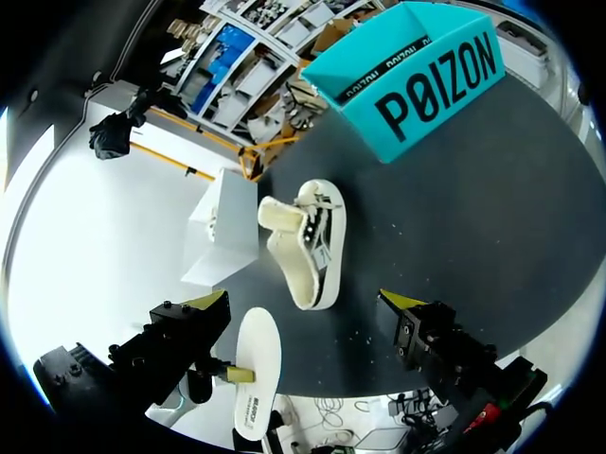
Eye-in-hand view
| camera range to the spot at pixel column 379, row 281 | 29.7 centimeters. |
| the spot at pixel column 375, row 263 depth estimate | 31.1 centimeters. |
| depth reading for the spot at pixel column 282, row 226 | 36.7 centimeters. |
